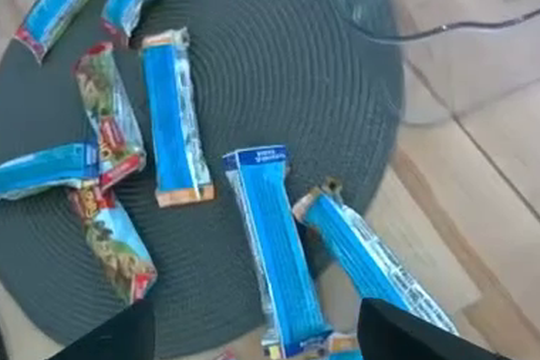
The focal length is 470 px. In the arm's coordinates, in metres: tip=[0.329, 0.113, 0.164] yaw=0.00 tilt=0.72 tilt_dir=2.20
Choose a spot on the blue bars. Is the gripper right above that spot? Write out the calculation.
Blue bars: at (276, 248)
Where the gripper would land: (386, 336)
Offset right in the picture ≈ -0.057 m
Offset up in the picture ≈ 0.052 m
Picture right, in the arm's axes = (cos(yaw), sin(yaw)) = (cos(0.00), sin(0.00)) = (1.000, 0.000)
Picture up, in the arm's axes = (-sin(yaw), cos(yaw)) = (0.000, 1.000)
Move = offset right * picture right + offset up * picture up = -0.057 * (1.000, 0.000) + 0.052 * (0.000, 1.000) = (-0.057, 0.052) m
Target = tip + move = (0.329, 0.113) + (-0.057, 0.052) = (0.272, 0.165) m
Distance to move = sqrt((-0.057)^2 + 0.052^2) = 0.077 m
Lined up (within 0.02 m)? 0.077 >= 0.02, so no
